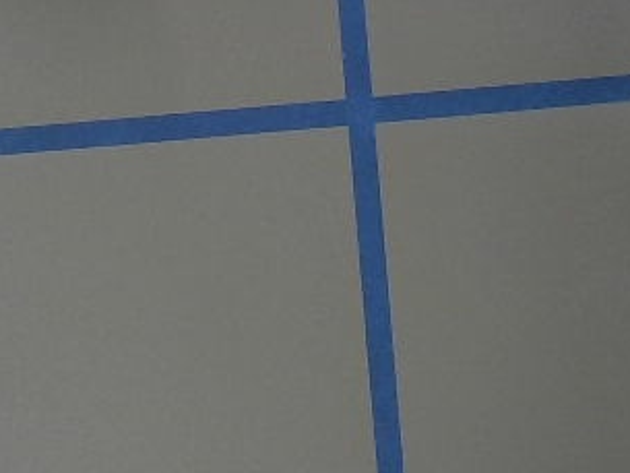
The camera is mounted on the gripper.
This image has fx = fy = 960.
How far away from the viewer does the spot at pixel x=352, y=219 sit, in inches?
14.2 inches
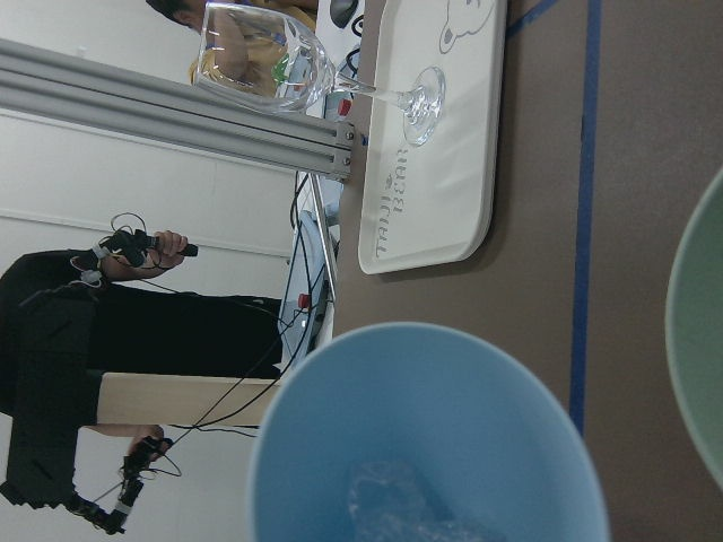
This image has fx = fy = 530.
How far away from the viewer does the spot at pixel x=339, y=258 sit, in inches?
25.2 inches
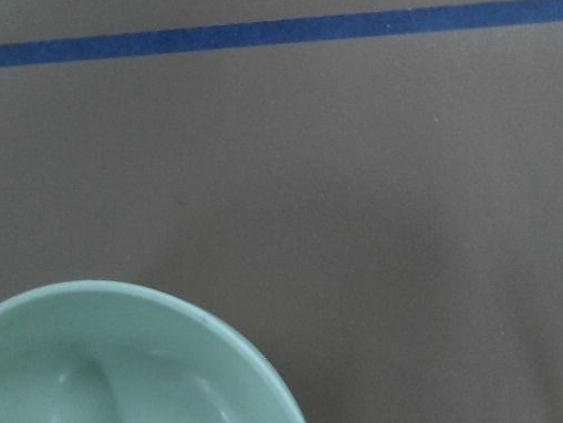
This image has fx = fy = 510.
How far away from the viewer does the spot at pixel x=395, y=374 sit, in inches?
7.4 inches
